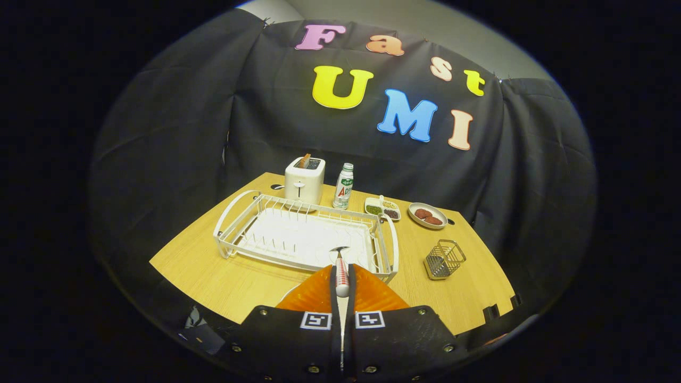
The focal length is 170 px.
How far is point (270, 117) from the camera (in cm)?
82.5
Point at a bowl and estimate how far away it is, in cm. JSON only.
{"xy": [417, 205], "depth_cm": 80.4}
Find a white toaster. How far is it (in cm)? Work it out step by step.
Pixel: (304, 178)
Edge pixels: (284, 177), (322, 182)
Size in the image = sqrt((322 - 284)^2 + (182 - 177)^2) = 38 px
Real size: about 13.0 cm
Distance = focal length * real size / size in the image = 170 * 13.0 / 38 = 58.2 cm
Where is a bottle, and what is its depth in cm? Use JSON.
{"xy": [343, 185], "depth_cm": 63.6}
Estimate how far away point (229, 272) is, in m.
0.318
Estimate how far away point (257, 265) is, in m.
0.366
